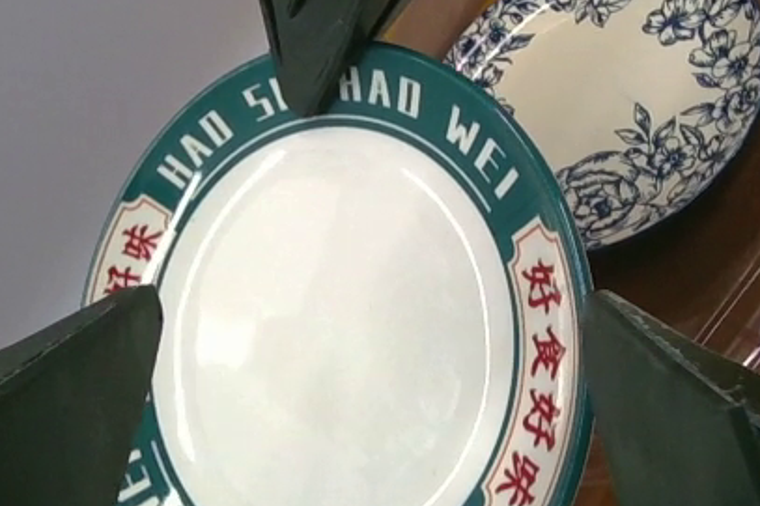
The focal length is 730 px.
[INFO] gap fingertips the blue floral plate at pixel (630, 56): 33.9cm
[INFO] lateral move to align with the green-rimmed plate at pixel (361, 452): 0.6cm left
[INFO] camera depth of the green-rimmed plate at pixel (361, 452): 22.7cm
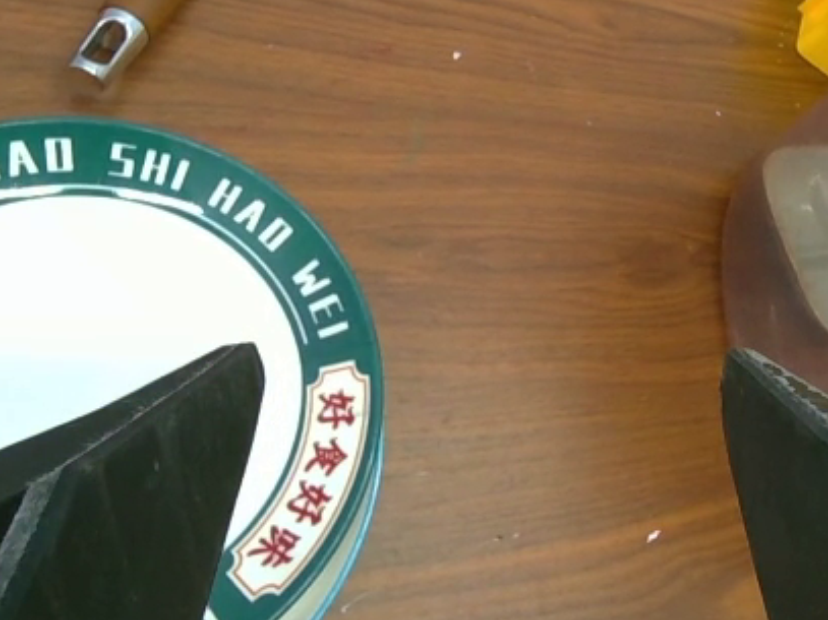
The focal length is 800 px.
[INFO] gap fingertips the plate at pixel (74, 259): 21.0cm
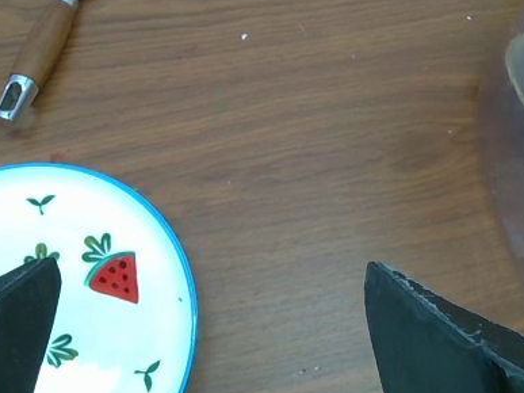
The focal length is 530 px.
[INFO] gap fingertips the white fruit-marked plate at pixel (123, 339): 18.1cm
